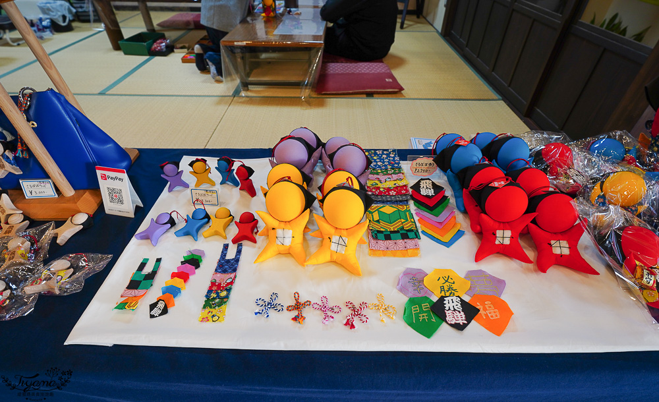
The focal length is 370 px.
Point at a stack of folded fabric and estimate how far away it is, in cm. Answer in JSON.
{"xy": [389, 207], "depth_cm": 101.9}
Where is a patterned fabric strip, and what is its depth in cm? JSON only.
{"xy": [138, 285], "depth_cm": 82.3}
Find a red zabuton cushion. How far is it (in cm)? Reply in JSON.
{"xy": [355, 77], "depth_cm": 232.2}
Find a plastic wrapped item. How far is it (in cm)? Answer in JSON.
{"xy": [565, 161], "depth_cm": 103.0}
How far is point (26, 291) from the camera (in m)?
0.810
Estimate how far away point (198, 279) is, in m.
0.848
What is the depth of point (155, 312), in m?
0.777
